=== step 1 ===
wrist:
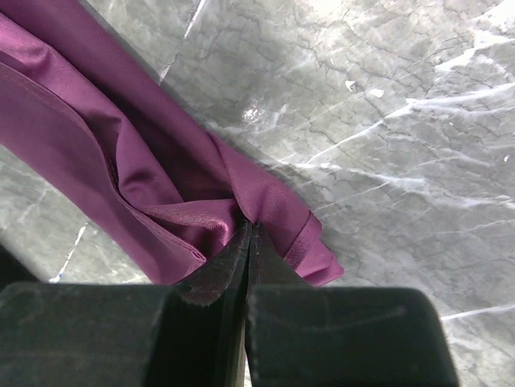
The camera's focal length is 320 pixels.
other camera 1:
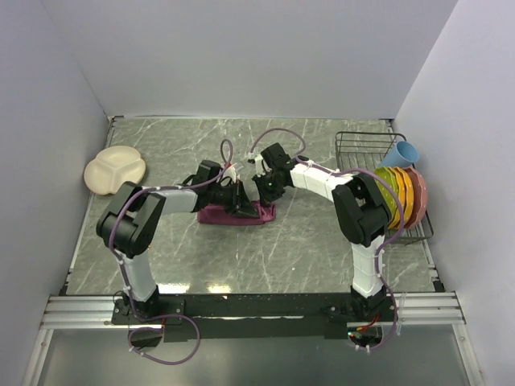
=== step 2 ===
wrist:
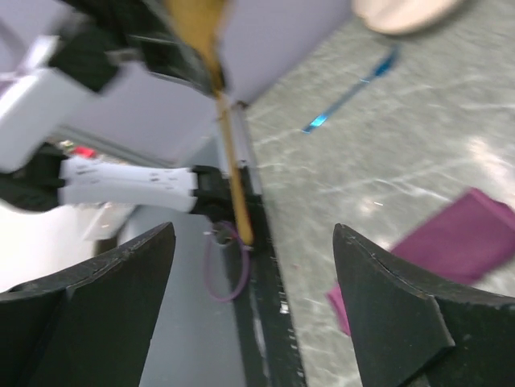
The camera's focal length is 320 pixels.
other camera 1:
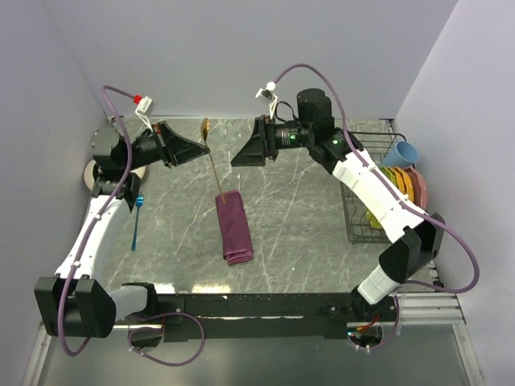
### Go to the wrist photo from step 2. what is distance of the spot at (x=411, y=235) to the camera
roughly 42.0 cm

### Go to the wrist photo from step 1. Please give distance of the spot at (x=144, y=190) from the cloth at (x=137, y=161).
roughly 1.5 cm

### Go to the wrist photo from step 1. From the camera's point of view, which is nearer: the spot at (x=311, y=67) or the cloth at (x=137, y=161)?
the spot at (x=311, y=67)

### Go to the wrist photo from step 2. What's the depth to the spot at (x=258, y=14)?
roughly 61.9 cm

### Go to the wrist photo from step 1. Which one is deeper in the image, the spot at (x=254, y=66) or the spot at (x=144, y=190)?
the spot at (x=144, y=190)

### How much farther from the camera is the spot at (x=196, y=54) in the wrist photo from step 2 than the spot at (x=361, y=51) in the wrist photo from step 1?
3.6 cm

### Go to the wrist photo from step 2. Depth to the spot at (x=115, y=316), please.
roughly 9.1 cm

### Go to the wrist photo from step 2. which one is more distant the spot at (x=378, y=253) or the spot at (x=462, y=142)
the spot at (x=462, y=142)

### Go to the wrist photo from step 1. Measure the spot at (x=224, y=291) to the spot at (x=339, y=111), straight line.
roughly 9.2 cm

